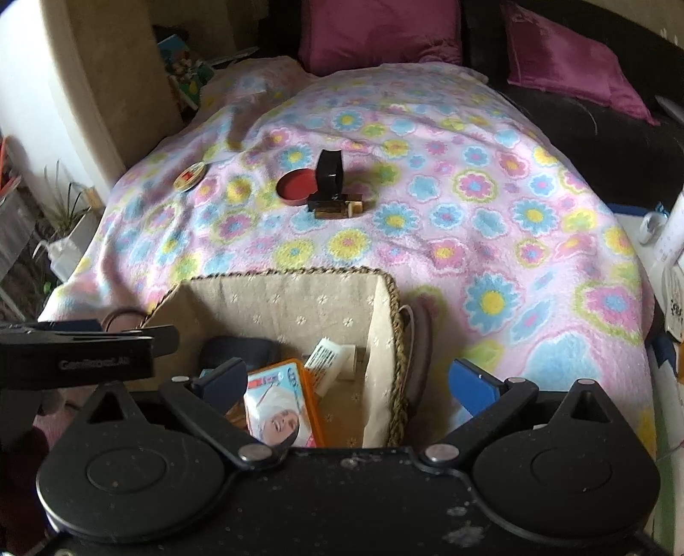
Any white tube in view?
yes
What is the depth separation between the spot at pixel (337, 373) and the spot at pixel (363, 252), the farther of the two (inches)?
Approximately 3.7 inches.
